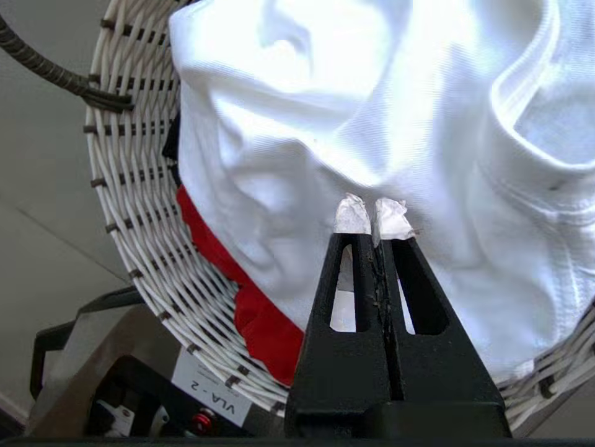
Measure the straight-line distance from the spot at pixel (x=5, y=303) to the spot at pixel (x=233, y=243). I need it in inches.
44.4 in.

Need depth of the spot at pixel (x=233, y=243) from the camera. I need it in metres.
0.196 m.

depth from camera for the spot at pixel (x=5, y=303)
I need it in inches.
42.1 in.

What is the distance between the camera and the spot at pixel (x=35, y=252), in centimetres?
95.6 cm.

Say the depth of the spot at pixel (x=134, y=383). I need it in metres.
0.535 m.

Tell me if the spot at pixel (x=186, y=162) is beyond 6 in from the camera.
Yep.

